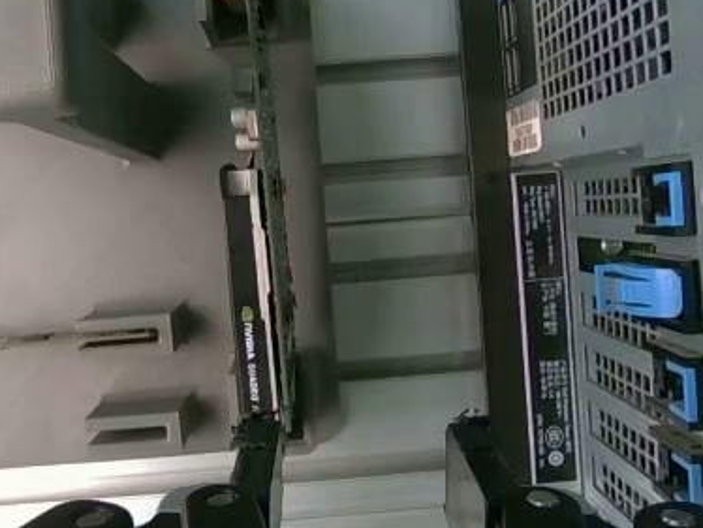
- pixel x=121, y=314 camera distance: 29 centimeters
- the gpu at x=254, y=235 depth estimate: 22 centimeters
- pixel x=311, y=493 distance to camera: 31 centimeters
